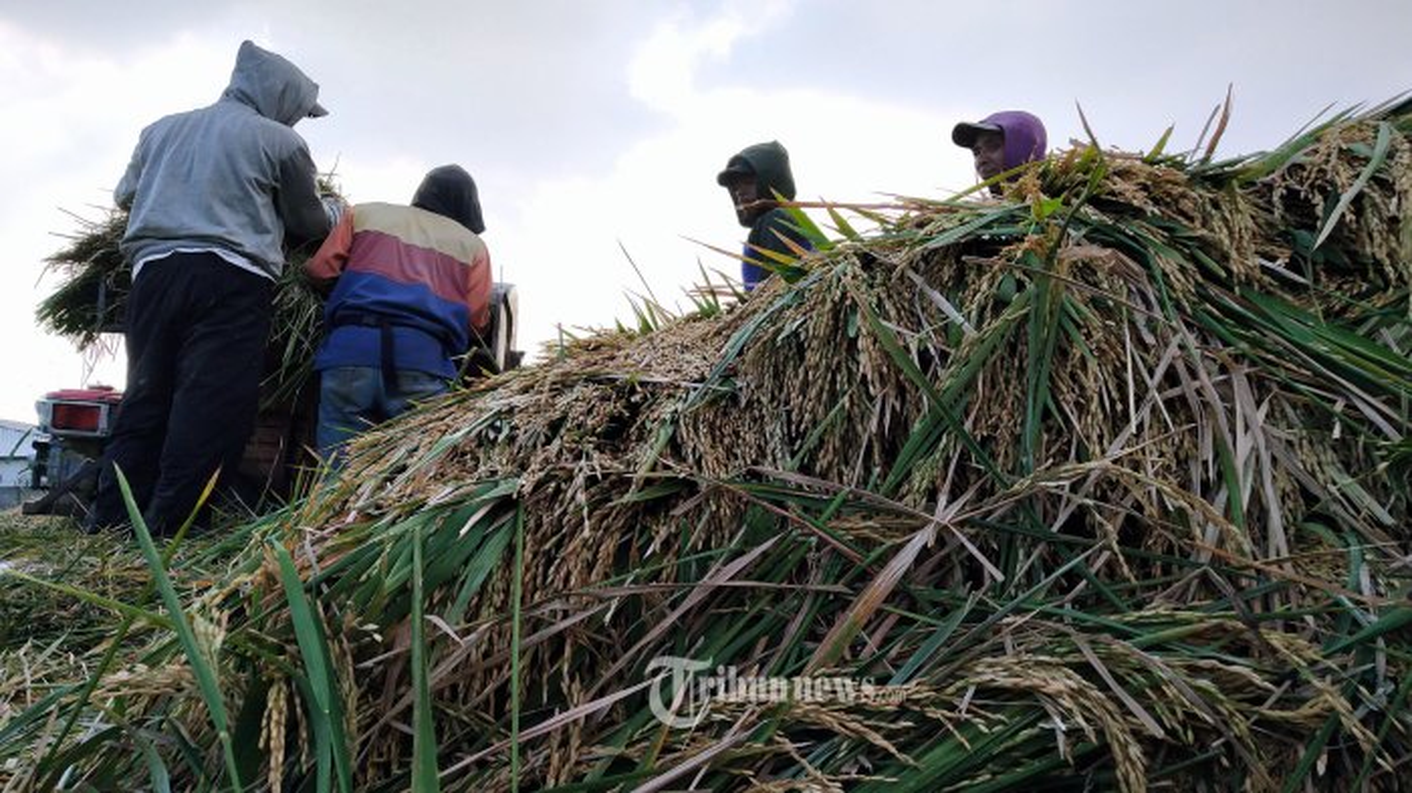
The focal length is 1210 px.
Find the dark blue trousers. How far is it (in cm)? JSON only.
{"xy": [184, 386], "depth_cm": 374.6}
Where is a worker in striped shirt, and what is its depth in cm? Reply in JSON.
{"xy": [398, 303], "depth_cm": 406.4}
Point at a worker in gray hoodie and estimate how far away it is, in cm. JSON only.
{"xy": [208, 283], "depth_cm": 382.5}
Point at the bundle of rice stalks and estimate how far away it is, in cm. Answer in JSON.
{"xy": [113, 281], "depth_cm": 429.9}
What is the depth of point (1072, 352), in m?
2.05
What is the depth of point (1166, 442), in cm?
201.9
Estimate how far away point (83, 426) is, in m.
4.36
